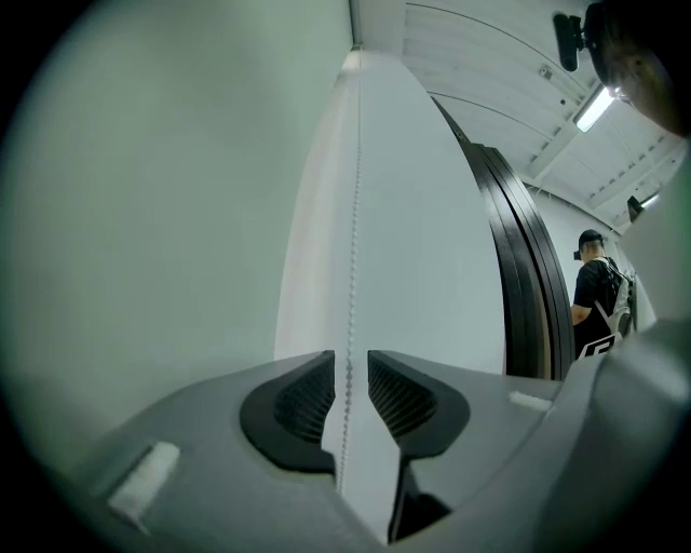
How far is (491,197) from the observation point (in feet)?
0.648

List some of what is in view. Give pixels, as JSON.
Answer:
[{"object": "ceiling strip light", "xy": [594, 109]}, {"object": "bead chain", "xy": [353, 271]}]
